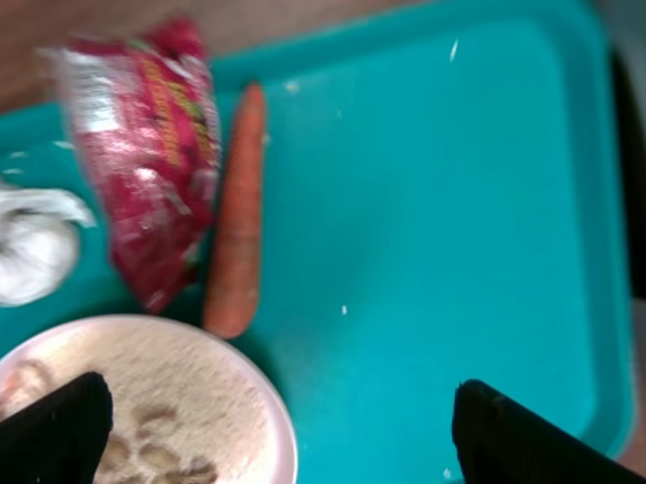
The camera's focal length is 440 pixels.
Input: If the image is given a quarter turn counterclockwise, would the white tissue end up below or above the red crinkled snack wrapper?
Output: below
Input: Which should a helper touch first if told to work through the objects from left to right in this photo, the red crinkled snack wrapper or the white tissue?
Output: the white tissue
